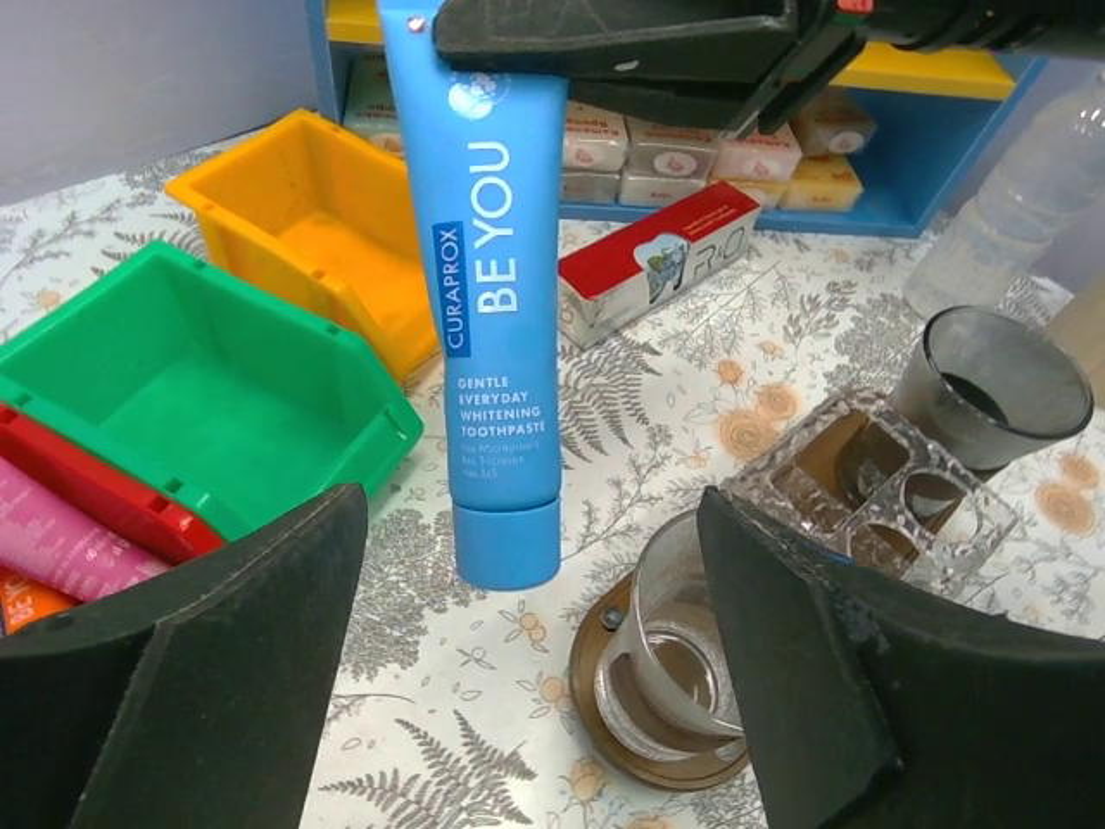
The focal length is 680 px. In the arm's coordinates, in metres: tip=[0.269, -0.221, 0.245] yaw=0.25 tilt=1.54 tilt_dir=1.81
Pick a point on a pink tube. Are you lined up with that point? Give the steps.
Pink tube: at (52, 543)
Spot straight below the gripper: (524, 533)
Error right in the image ≈ -0.195 m
Error up in the image ≈ 0.062 m
Image right, in the arm's axes = (cos(yaw), sin(yaw)) = (cos(0.25), sin(0.25)) = (0.969, 0.247)
Image up, in the arm's axes = (-sin(yaw), cos(yaw)) = (-0.247, 0.969)
Move = error right * image right + error up * image up = -0.195 * (0.969, 0.247) + 0.062 * (-0.247, 0.969) = (-0.204, 0.012) m
Target = tip + move = (0.269, -0.221) + (-0.204, 0.012) = (0.065, -0.209) m
Distance to move = sqrt((-0.204)^2 + 0.012^2) = 0.204 m
Lined up (within 0.02 m)? 0.204 >= 0.02, so no
